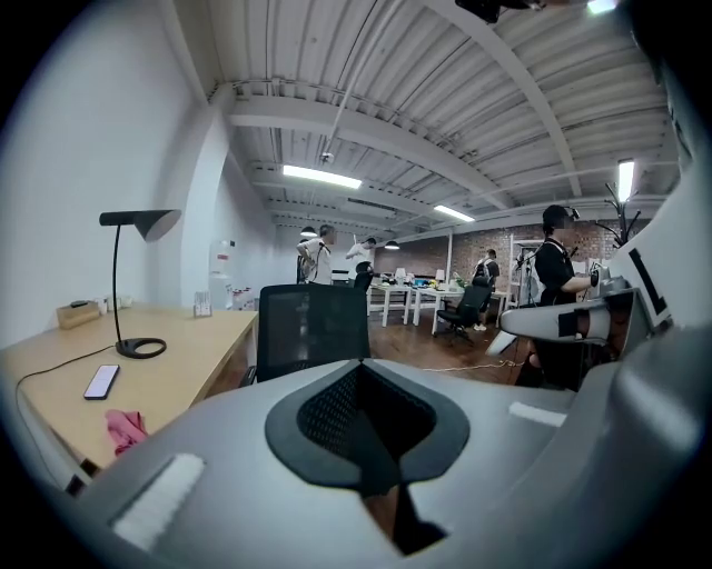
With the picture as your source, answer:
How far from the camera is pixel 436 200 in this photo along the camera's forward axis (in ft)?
12.89

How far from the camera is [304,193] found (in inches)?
157.63

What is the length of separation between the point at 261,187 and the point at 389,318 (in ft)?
14.34

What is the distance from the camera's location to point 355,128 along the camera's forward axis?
5.036 ft

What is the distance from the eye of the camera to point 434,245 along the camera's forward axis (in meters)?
5.41

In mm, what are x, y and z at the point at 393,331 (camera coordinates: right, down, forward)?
(644, 906, 2843)

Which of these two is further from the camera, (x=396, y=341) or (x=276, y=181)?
(x=276, y=181)

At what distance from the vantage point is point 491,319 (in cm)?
333.0

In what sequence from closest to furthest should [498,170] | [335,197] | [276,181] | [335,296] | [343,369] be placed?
[343,369]
[335,296]
[498,170]
[276,181]
[335,197]

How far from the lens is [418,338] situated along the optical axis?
2574mm

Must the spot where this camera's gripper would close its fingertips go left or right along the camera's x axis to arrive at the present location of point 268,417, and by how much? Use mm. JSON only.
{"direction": "left", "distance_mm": 41}

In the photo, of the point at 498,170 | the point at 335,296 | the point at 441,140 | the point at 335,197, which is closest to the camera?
the point at 335,296

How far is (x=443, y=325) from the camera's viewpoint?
3.05m

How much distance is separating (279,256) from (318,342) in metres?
4.77

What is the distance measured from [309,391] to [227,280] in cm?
243.8

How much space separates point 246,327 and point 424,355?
2080 millimetres

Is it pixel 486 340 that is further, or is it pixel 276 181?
pixel 276 181

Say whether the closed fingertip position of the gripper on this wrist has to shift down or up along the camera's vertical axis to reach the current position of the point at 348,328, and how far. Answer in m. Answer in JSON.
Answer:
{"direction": "down", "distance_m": 0.162}

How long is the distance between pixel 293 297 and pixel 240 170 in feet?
9.38

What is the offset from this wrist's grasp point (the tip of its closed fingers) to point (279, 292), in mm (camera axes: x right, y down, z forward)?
(-344, 1, 587)

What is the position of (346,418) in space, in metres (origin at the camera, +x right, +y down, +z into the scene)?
(-0.006, 0.087, 0.088)

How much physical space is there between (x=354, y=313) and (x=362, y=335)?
102 mm

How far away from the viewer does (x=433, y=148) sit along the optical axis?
76.45 inches

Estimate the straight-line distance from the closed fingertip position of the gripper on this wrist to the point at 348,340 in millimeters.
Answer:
647

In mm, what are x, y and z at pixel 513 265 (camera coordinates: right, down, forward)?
(3350, -328, 2814)

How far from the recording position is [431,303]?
14.063 feet
